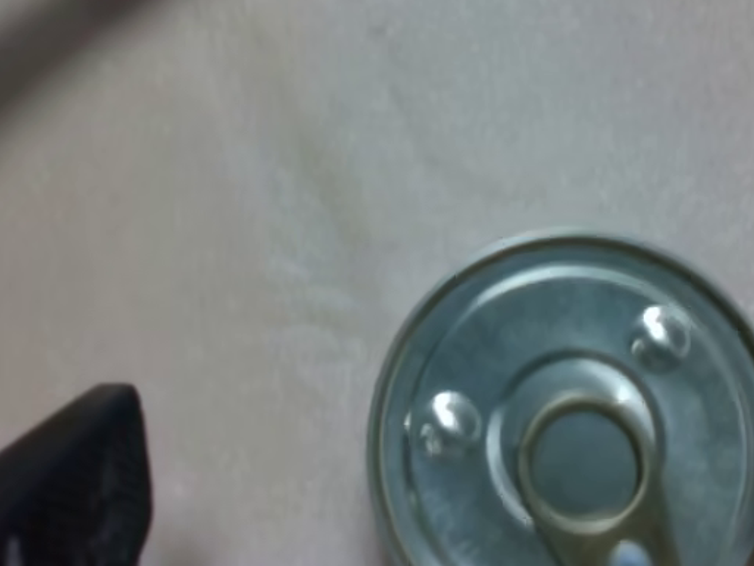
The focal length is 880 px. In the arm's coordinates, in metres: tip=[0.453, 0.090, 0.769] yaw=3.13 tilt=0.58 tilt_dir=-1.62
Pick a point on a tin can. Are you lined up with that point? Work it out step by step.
Tin can: at (581, 406)
Spot straight below the gripper: (481, 439)
Offset right in the image: about 0.016 m
Offset up in the image: about 0.005 m
Image right, in the arm's axes = (cos(yaw), sin(yaw)) = (cos(3.13), sin(3.13)) = (-1.000, 0.012)
Image up, in the arm's axes = (-sin(yaw), cos(yaw)) = (-0.012, -1.000)
Move = offset right * image right + offset up * image up = 0.016 * (-1.000, 0.012) + 0.005 * (-0.012, -1.000) = (-0.016, -0.005) m
New position = tip + move = (0.453, 0.090) + (-0.016, -0.005) = (0.437, 0.085) m
Distance to move = sqrt((-0.016)^2 + (-0.005)^2) = 0.017 m
Lined up (within 0.02 m)? 0.017 < 0.02, so yes
